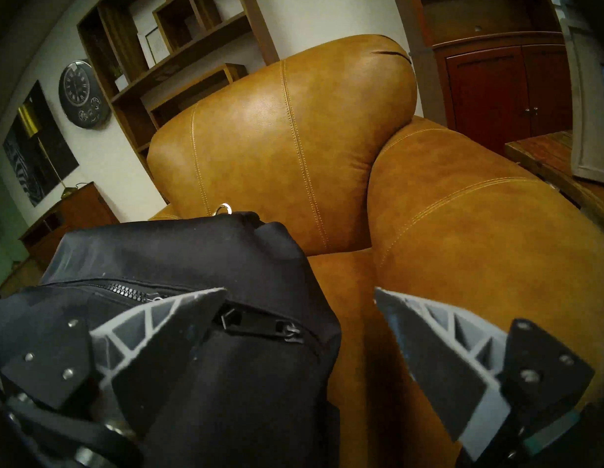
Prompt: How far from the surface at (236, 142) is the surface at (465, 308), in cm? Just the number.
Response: 56.4

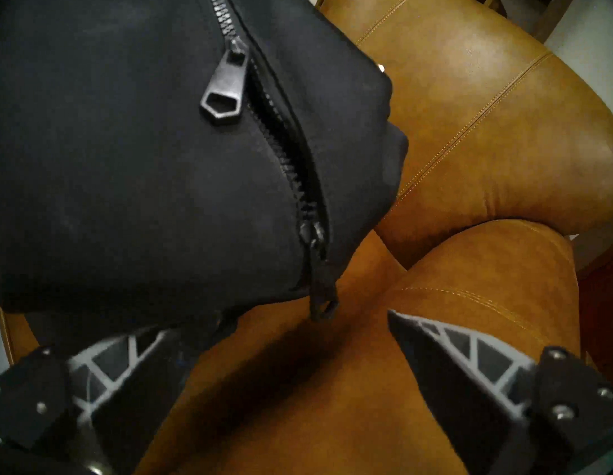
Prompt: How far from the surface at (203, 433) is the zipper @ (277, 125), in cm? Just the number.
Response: 24.6

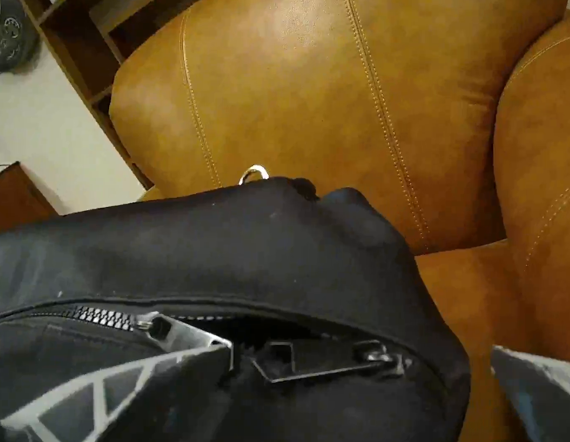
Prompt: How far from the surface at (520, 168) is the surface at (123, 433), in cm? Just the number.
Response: 38.5

